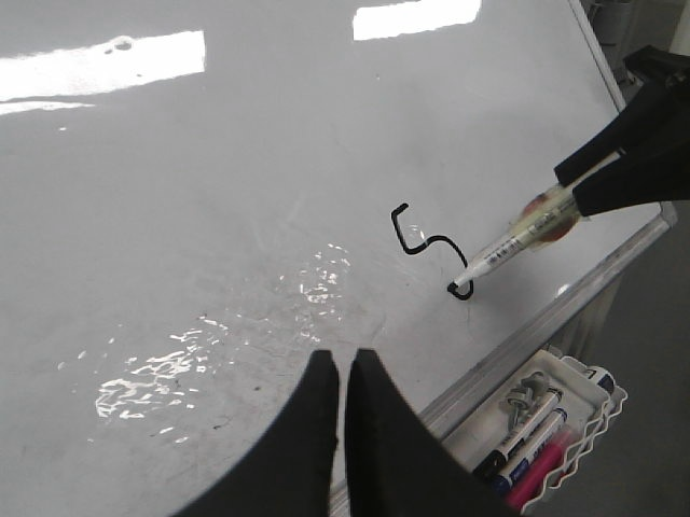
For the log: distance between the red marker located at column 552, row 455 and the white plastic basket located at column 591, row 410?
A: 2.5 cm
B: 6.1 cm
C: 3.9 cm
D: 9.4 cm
D
